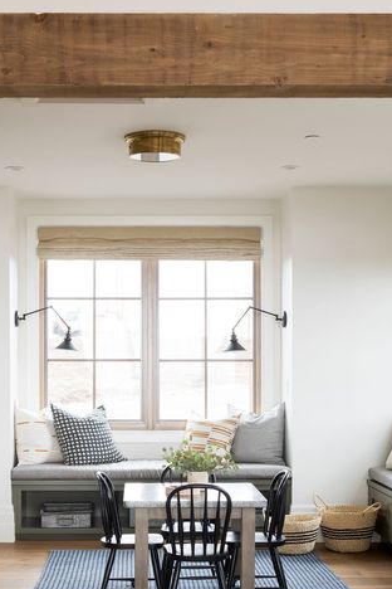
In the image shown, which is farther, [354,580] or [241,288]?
[241,288]

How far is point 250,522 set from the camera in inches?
199

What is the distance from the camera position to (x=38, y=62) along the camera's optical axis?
3.60 meters

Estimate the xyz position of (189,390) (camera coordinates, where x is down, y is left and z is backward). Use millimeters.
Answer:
(814, 58, -7868)

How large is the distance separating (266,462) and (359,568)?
128 centimetres

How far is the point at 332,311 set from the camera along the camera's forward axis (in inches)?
286

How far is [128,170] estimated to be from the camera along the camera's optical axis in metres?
6.64

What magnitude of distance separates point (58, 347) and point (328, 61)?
4474mm

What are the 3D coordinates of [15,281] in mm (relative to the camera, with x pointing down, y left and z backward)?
(-107, 1466, -7561)

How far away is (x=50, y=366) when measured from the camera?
783cm

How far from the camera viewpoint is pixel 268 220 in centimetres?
785

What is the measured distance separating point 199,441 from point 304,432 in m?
0.84

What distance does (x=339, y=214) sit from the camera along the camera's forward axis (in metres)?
7.28

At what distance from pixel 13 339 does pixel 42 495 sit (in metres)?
1.24

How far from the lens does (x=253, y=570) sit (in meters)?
5.12

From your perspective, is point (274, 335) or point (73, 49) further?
point (274, 335)

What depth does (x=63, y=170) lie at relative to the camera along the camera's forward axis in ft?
21.8

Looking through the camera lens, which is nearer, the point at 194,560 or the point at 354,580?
the point at 194,560

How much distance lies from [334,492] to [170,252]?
2.35 meters

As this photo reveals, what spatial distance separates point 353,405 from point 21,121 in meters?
3.46

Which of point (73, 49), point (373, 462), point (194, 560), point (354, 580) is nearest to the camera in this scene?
point (73, 49)

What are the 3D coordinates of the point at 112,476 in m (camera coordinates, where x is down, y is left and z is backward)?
(1.37, 0.63, -6.96)

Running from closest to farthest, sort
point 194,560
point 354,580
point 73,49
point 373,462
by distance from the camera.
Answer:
point 73,49 → point 194,560 → point 354,580 → point 373,462
